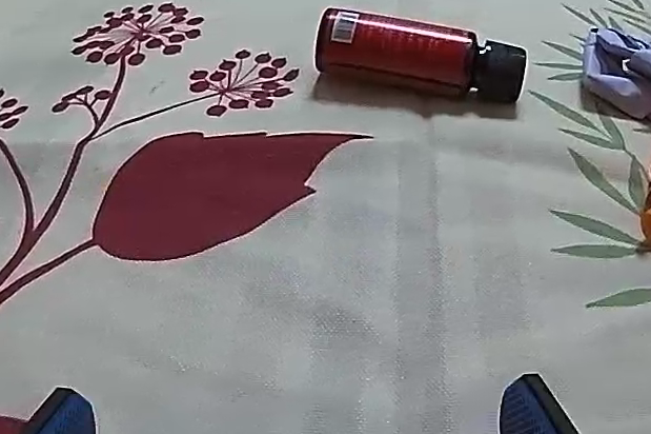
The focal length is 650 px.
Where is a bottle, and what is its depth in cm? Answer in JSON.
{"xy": [423, 57], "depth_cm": 20.4}
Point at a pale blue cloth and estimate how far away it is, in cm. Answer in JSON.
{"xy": [639, 76], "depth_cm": 20.3}
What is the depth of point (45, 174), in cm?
20.2
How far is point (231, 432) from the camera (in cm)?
13.7
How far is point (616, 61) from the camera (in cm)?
20.8
